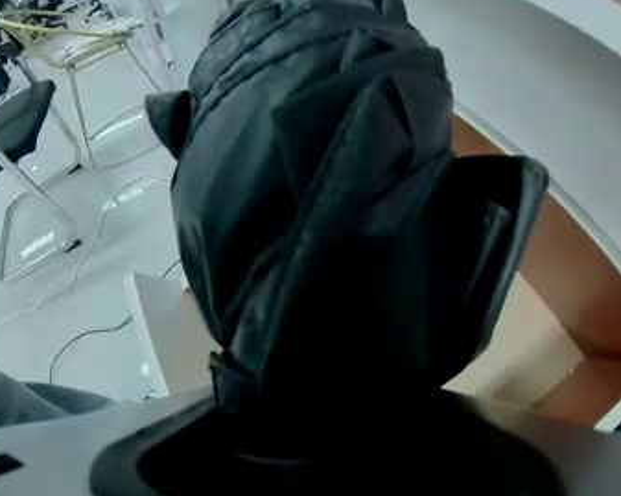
depth check: point <105, 299> vs point <222, 225>, which is farther
Tell me briefly. Of point <105, 299> and point <222, 225>, the camera is farther from point <105, 299>.
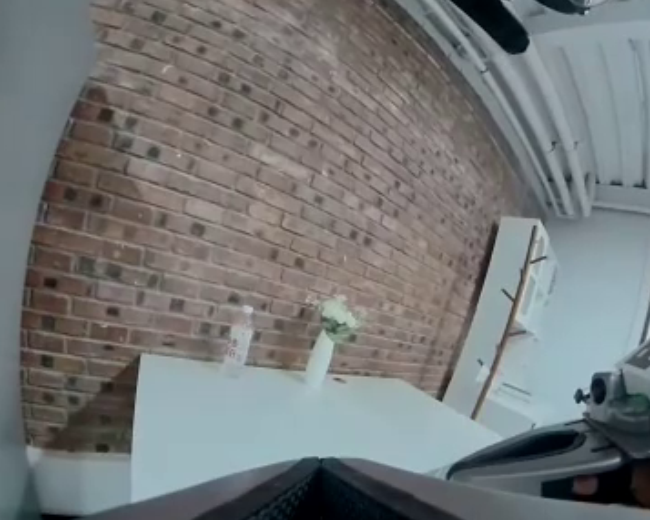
depth check: point <255, 79> vs point <432, 255>, which is farther
Tell me briefly. Of point <255, 79> and point <432, 255>, the camera is farther from point <432, 255>.
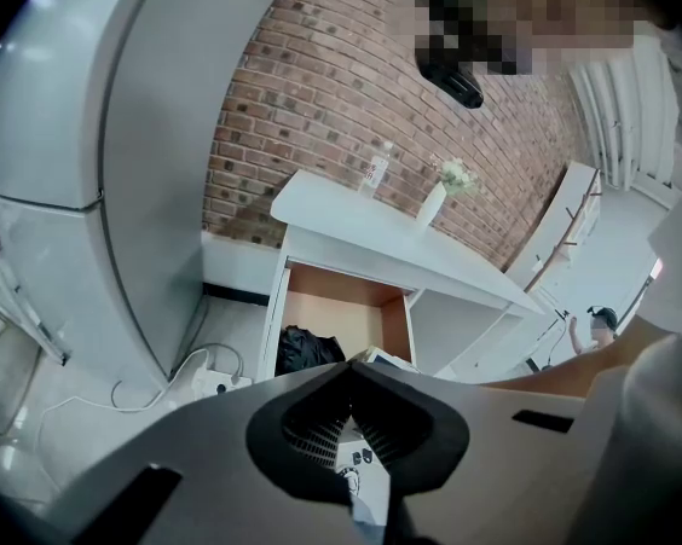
depth check: point <479, 212> vs point <197, 257>, which is farther
Tell me briefly. Of point <479, 212> and point <197, 257>, the camera is farther from point <479, 212>.
